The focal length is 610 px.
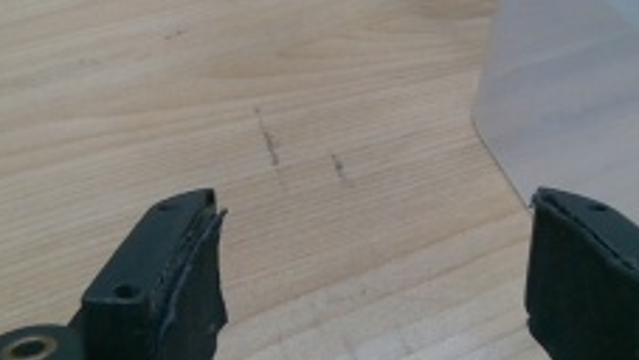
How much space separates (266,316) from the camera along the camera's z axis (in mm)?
191

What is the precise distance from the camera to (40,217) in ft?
0.702

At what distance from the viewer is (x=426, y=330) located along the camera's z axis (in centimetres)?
18.7

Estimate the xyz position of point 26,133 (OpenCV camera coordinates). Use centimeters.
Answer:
(-11.4, -1.8, 23.6)

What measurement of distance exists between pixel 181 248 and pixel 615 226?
0.205 ft

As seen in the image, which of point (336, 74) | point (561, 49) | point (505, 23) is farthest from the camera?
point (336, 74)

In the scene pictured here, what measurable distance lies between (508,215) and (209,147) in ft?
0.363

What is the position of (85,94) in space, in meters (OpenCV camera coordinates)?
(-0.095, -0.035, 0.247)

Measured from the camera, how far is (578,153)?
0.577 feet

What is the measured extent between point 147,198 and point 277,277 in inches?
2.25

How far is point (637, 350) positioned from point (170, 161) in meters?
0.181

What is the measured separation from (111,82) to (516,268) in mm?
172

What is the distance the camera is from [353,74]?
0.250 m

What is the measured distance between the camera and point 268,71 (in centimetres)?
25.2

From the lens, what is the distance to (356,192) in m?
0.216

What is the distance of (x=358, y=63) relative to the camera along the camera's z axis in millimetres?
253

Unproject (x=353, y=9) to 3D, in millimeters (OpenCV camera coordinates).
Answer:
(15, -75, 272)

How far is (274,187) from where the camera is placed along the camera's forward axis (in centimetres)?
21.9

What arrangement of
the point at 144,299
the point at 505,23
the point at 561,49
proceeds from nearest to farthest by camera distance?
the point at 144,299 < the point at 561,49 < the point at 505,23

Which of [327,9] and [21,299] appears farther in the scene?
[327,9]

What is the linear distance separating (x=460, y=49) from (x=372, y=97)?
0.046 meters

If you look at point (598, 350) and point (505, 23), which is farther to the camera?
point (505, 23)

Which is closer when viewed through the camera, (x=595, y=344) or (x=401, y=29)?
(x=595, y=344)
